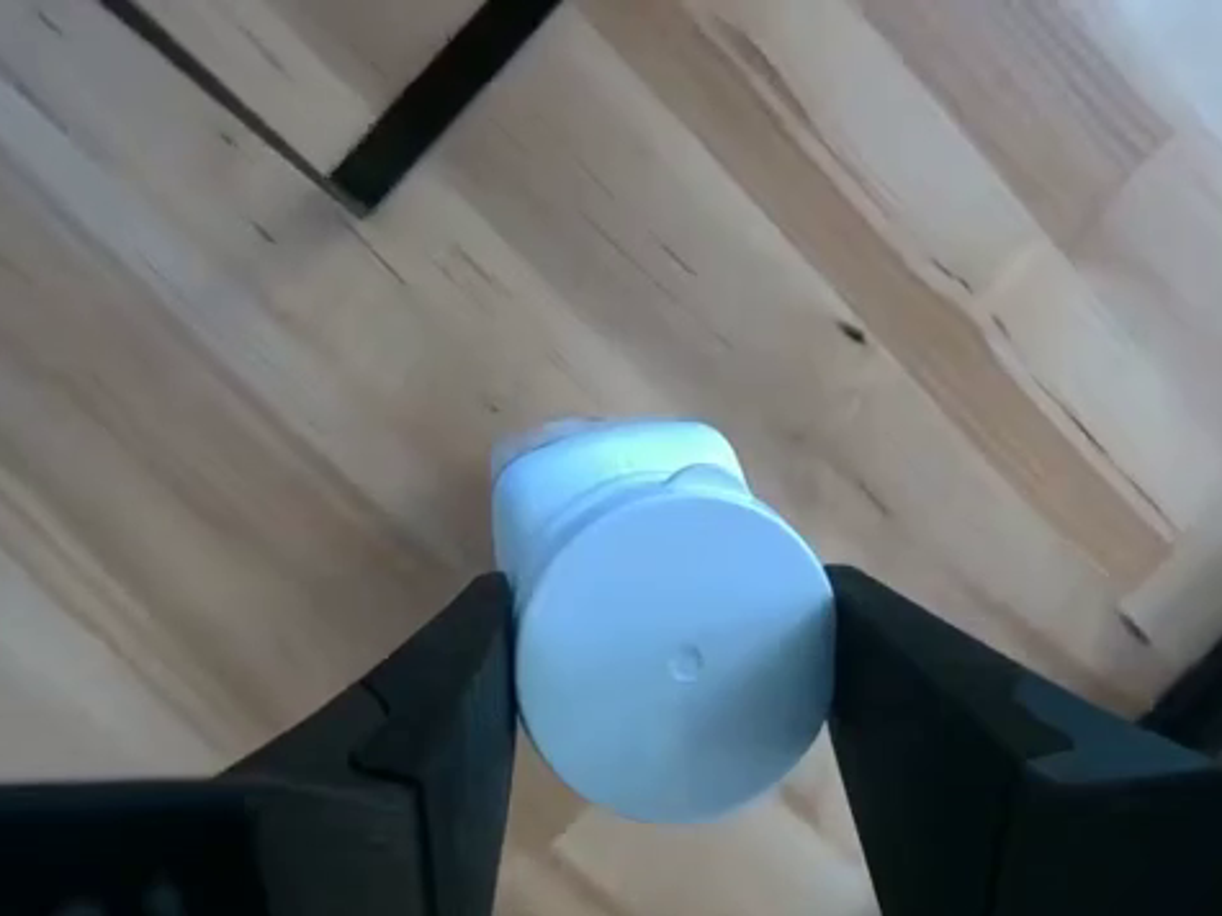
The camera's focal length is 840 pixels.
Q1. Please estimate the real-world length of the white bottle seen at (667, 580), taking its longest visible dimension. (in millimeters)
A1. About 54 mm.

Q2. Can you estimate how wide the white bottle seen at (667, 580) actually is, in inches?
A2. About 1.4 in.

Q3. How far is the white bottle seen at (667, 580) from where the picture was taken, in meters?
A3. About 0.093 m.

